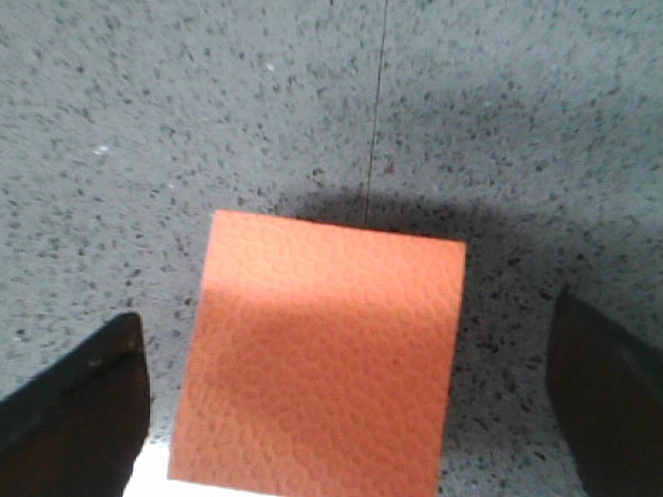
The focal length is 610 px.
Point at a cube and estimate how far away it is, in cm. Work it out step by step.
Location: (322, 353)
Endpoints: (191, 344), (449, 379)
Size in the image = √((449 − 191)² + (379 − 344)²) = 260 px
Real size ≈ 5.9 cm
Depth = focal length × real size ÷ size in the image = 610 × 5.9 ÷ 260 = 13.8 cm
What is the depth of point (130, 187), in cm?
21.6
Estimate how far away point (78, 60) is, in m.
0.228
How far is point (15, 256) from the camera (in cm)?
21.2
